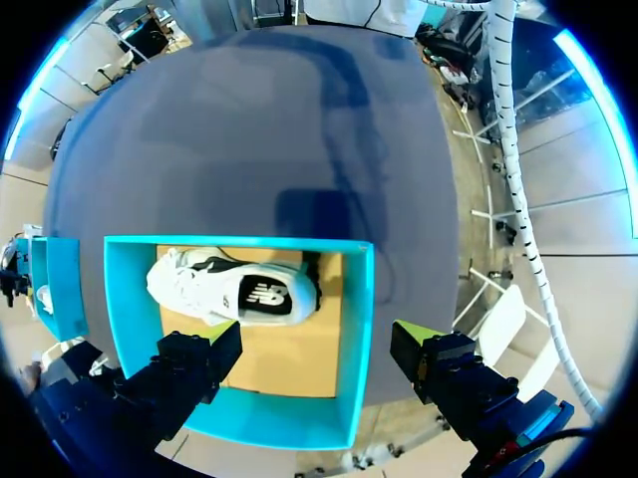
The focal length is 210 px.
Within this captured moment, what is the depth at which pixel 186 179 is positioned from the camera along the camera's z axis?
0.338m

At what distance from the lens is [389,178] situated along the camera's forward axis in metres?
0.352

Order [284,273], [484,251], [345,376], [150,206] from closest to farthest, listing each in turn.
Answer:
[284,273] → [345,376] → [150,206] → [484,251]

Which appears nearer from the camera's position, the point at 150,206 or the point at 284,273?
the point at 284,273

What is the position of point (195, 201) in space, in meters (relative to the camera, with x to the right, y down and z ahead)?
(-0.224, -0.078, 0.338)

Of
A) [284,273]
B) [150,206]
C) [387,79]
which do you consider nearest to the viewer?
[284,273]

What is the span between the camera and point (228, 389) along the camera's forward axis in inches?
12.34

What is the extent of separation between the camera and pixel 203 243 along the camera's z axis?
0.663 feet

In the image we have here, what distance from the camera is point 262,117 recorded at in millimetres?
348

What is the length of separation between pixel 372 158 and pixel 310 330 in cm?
32.0

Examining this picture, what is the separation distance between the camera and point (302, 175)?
346 mm

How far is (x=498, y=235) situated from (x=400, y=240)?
151.1 cm

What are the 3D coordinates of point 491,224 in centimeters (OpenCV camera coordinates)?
(129.3, -14.2, 116.4)

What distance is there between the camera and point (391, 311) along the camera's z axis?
1.129ft

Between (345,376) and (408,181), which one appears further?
(408,181)

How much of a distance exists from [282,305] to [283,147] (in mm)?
266

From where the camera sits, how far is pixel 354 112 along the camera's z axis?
355mm

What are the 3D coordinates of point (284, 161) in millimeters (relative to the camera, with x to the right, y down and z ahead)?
(-57, -143, 346)

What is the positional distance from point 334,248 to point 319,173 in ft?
0.580

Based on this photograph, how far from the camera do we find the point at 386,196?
35.0cm

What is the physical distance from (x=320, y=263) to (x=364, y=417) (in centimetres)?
146.9

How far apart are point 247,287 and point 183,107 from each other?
44.4 cm

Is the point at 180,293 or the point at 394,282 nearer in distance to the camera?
the point at 180,293
